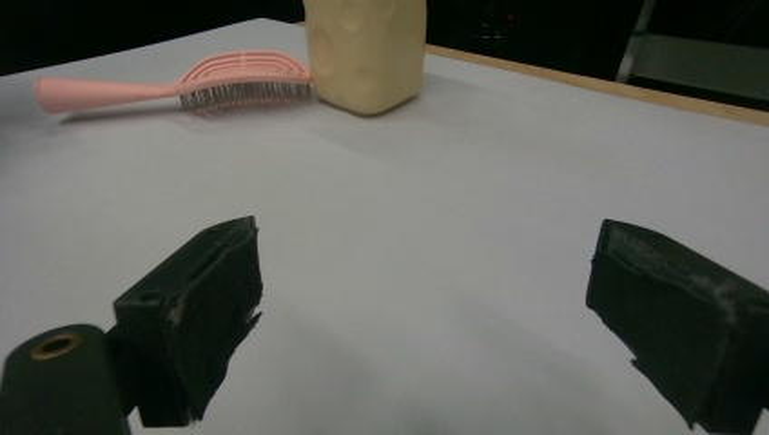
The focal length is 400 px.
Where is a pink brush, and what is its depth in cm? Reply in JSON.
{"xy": [238, 78], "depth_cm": 34.0}
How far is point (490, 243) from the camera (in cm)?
21.7
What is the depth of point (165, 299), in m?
0.06
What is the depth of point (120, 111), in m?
0.36
